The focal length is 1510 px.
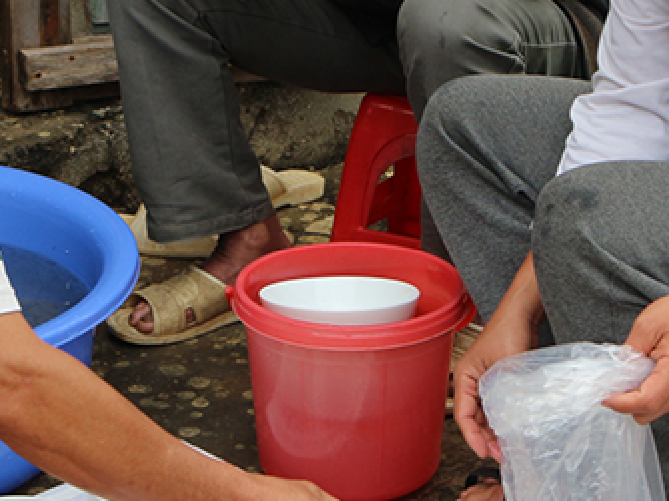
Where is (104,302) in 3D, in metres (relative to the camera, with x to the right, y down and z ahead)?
(-0.33, 0.07, 2.17)

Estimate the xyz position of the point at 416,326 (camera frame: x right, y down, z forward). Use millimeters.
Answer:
(120, 111, 2236)

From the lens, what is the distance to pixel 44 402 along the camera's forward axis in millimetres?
1458

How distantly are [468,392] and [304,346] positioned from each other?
284 mm

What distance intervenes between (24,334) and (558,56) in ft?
5.33

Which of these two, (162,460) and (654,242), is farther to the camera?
(654,242)

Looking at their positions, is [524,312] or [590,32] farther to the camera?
[590,32]

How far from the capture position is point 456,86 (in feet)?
7.64

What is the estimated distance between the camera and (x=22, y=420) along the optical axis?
146 cm

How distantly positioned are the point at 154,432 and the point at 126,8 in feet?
5.05

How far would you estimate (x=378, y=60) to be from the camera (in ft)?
9.76

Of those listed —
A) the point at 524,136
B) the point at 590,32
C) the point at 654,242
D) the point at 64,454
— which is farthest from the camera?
the point at 590,32

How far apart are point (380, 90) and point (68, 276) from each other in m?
0.79

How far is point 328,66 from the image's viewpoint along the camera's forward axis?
2.99m

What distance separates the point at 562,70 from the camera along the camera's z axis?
2.85 metres

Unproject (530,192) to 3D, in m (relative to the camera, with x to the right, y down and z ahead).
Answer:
(0.29, -0.09, 2.27)

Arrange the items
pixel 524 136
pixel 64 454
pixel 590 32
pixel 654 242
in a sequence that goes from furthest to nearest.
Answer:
1. pixel 590 32
2. pixel 524 136
3. pixel 654 242
4. pixel 64 454

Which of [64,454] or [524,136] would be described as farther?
[524,136]

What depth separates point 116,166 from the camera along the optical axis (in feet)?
11.7

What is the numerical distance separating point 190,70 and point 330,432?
3.05ft

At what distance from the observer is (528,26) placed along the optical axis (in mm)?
2748

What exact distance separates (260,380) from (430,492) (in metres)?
0.34

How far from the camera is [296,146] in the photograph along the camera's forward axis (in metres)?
3.84
